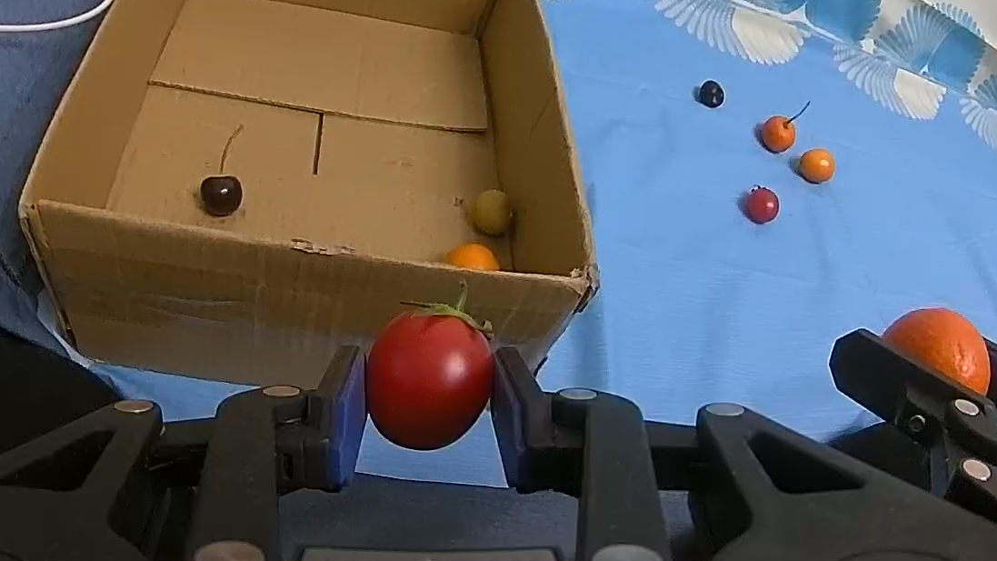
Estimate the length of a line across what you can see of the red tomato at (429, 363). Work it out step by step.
True span ≈ 2.9 cm
Endpoints: (429, 315), (429, 451)
Apparent span = 451 - 315 = 136 px
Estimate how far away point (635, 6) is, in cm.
74.0
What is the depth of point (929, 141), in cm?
74.4
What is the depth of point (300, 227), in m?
0.421
